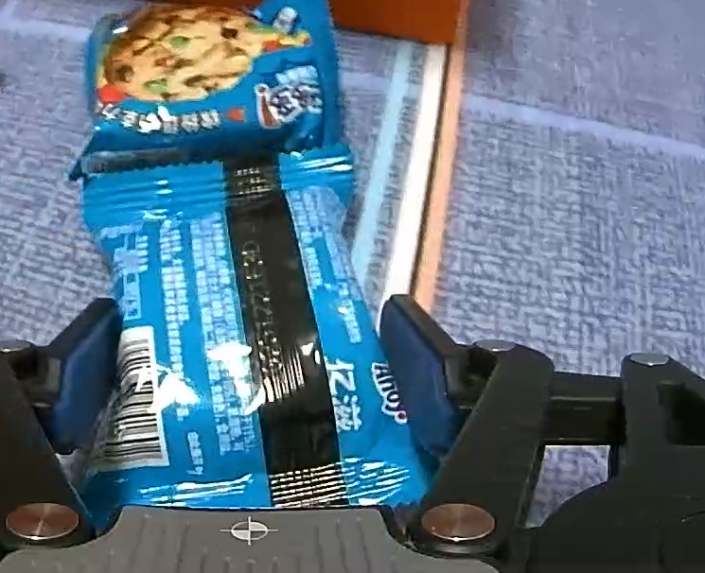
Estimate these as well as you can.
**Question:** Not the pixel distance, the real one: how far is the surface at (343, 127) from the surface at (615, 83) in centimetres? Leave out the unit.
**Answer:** 10.9

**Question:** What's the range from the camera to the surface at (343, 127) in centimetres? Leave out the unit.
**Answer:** 19.7

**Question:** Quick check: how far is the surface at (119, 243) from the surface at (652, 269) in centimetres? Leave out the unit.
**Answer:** 14.6

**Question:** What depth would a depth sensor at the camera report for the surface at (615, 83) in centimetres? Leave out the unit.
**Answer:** 23.6

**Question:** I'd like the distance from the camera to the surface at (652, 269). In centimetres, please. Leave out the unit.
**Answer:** 19.4

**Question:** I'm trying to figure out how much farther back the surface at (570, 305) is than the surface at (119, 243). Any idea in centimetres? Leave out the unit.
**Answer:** 4.4

